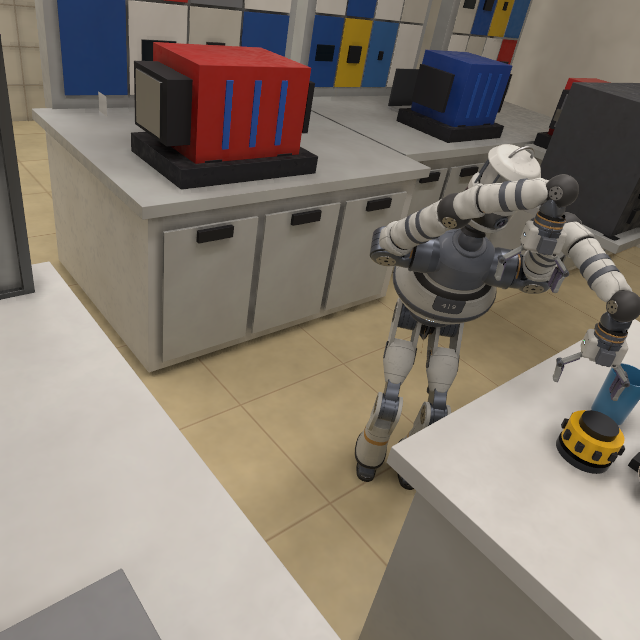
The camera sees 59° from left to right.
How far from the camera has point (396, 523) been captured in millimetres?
2035

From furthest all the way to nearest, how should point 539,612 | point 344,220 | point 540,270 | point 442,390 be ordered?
point 344,220 > point 442,390 > point 540,270 > point 539,612

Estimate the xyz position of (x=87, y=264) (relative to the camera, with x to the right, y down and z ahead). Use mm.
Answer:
(-1129, -270, 2730)

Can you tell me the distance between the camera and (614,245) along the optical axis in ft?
7.373

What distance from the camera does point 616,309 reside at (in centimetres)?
118.9

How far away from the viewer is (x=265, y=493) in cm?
205.0

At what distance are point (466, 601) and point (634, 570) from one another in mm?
358

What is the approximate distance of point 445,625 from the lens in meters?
1.305

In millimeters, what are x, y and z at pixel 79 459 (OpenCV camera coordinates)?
(-429, 249, 1003)

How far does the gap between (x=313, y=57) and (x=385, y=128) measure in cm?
72.7

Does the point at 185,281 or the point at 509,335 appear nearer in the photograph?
the point at 185,281

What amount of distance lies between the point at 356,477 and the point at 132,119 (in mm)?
2012

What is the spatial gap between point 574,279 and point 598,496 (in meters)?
3.197

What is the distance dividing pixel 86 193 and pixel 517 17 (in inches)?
150.10

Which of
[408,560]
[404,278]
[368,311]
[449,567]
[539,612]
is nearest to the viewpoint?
[539,612]

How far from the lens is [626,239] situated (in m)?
2.301

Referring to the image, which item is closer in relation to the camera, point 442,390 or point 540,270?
point 540,270

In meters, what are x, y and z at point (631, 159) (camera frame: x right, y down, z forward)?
(1.196, -0.616, 2.158)

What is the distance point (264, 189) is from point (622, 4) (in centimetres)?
390.6

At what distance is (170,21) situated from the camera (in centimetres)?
282.2

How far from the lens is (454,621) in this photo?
1.277 metres

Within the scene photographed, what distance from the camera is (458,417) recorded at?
1313 mm

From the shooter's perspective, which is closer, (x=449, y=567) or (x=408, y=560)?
(x=449, y=567)
